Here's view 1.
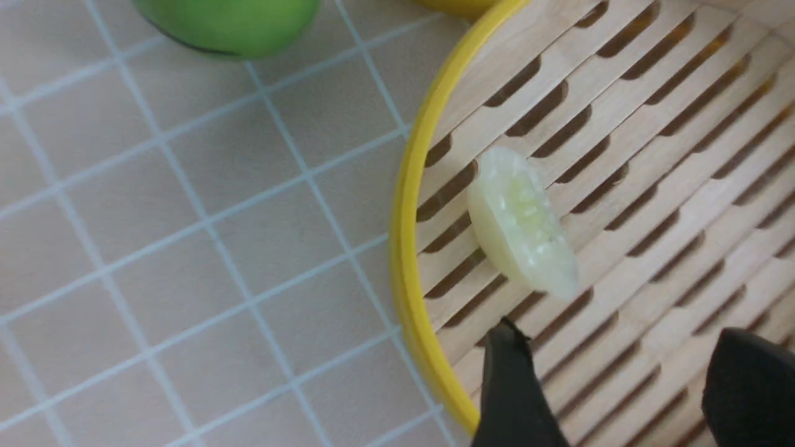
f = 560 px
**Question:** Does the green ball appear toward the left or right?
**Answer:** left

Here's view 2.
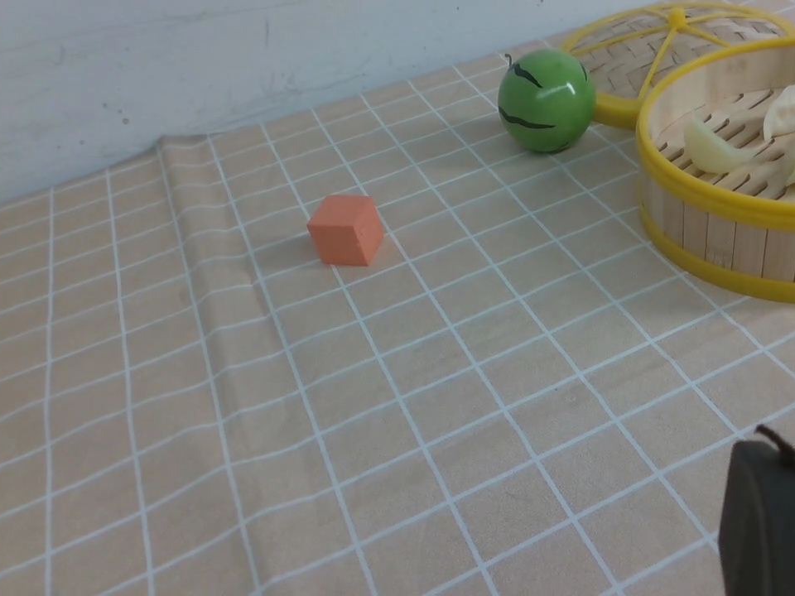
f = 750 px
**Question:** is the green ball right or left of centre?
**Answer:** right

